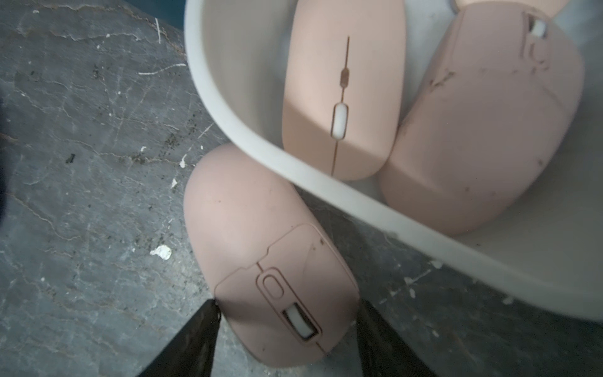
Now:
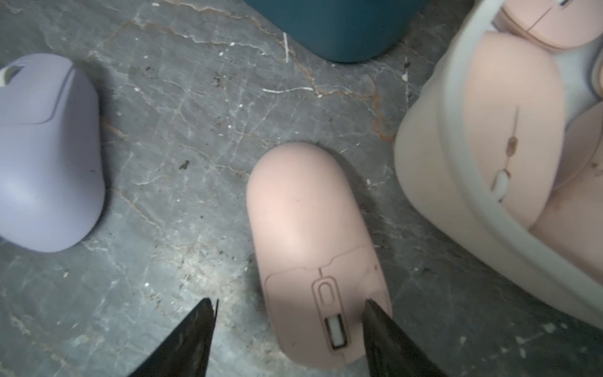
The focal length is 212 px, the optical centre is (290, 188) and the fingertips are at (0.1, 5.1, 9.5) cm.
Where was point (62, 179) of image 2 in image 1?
out of view
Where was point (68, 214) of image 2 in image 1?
out of view
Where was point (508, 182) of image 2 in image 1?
[347, 114]
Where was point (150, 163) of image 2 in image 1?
[39, 162]
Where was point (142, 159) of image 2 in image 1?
[32, 159]
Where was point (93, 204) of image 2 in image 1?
out of view
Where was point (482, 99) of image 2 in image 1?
[316, 37]
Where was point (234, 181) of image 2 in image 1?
[117, 166]
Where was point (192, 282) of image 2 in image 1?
[85, 271]
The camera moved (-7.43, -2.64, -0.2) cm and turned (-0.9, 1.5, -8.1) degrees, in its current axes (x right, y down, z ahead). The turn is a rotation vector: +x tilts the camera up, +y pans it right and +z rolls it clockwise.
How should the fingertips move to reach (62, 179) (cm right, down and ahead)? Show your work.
In image 1: out of view, so can't triangulate
Depth ≈ 11.5 cm
Right of the camera = (x - centre x) * depth / focal length = (62 - 290) * 11.5 / 212 = -12.4 cm
Down from the camera = (y - centre y) * depth / focal length = (179 - 188) * 11.5 / 212 = -0.5 cm
Offset = (right, down, depth) - fingertips = (-12.4, -0.5, 11.5) - (0.1, 5.1, 9.5) = (-12.5, -5.6, 2.0) cm
Between the fingers? no
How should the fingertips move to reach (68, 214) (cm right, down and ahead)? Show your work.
In image 1: out of view, so can't triangulate
Depth ≈ 11.8 cm
Right of the camera ≈ -12.4 cm
Down from the camera ≈ 1.3 cm
Offset = (right, down, depth) - fingertips = (-12.4, 1.3, 11.8) - (0.1, 5.1, 9.5) = (-12.5, -3.8, 2.3) cm
Between the fingers? no
